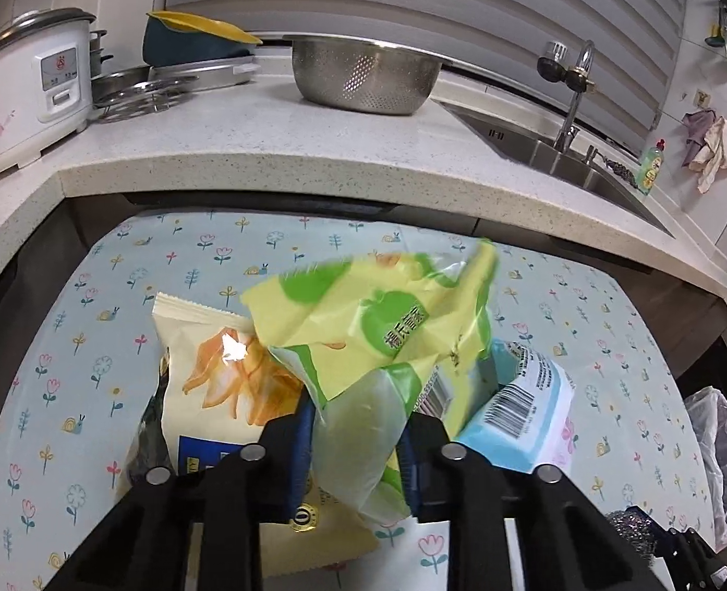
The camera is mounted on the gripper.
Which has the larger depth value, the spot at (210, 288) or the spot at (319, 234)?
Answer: the spot at (319, 234)
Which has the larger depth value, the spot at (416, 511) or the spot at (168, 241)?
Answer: the spot at (168, 241)
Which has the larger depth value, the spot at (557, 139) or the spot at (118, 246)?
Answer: the spot at (557, 139)
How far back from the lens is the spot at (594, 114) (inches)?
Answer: 29.9 inches
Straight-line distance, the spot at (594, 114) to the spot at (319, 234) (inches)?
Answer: 43.9 inches
